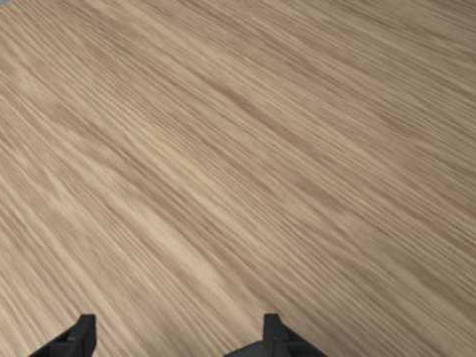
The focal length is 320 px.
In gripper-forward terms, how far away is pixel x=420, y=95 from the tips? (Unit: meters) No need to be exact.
0.18
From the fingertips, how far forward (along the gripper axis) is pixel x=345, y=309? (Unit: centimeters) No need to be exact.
6
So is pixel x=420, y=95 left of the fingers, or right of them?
right
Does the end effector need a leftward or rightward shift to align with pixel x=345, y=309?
right
